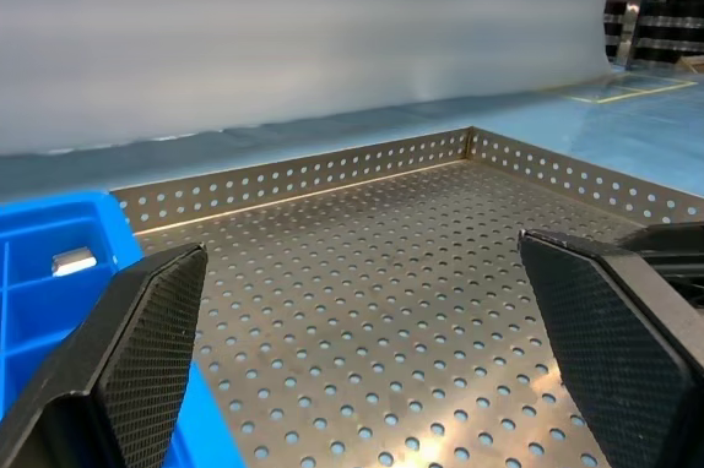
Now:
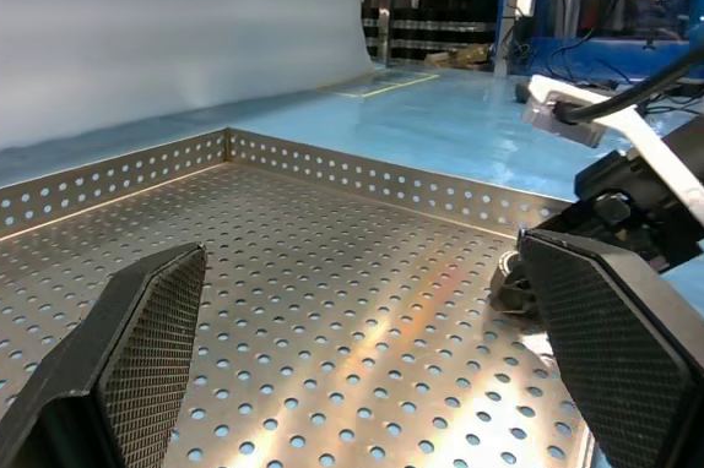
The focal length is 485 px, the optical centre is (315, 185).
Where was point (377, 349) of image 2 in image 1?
hidden
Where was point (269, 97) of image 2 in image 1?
[494, 96]
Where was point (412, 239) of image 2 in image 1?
hidden
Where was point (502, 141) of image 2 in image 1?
out of view
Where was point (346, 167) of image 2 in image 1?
[598, 181]
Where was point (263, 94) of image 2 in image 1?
[488, 93]
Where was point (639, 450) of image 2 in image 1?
on the gripper
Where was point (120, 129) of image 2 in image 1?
[360, 116]
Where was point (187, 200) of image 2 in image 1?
[431, 191]
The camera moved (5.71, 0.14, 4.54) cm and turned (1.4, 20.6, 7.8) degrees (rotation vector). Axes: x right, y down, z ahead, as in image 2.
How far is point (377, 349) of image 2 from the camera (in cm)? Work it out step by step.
Match in image 1: hidden, so can't triangulate
Depth by eye ≈ 25.9 cm
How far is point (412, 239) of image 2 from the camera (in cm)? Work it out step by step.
Match in image 1: hidden, so can't triangulate
Depth by eye ≈ 37.6 cm
